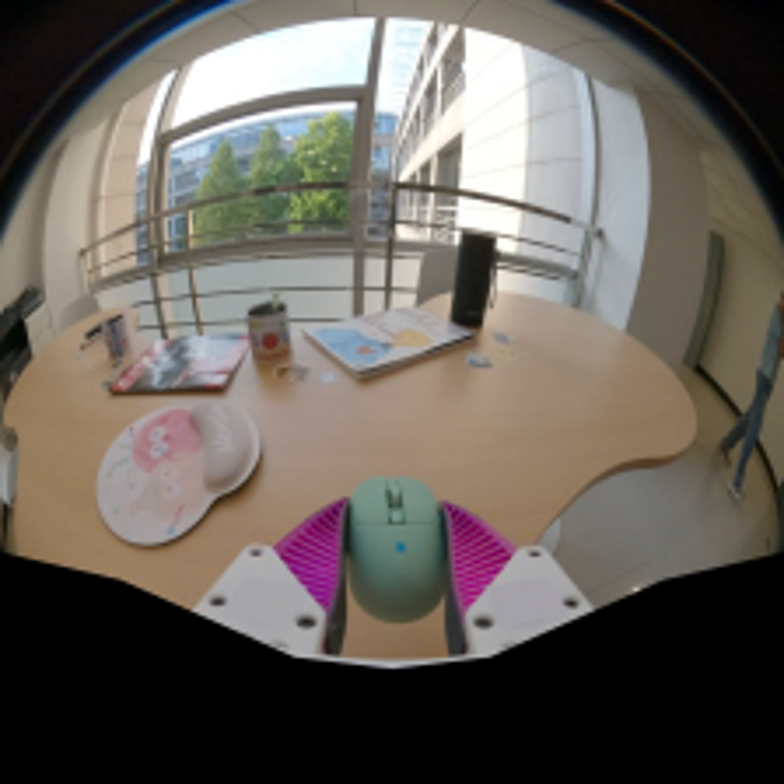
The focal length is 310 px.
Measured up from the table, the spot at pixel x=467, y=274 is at 0.12 metres.
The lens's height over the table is 0.25 metres.
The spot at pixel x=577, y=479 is 0.00 metres above the table.
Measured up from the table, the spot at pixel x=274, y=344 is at 0.03 metres.
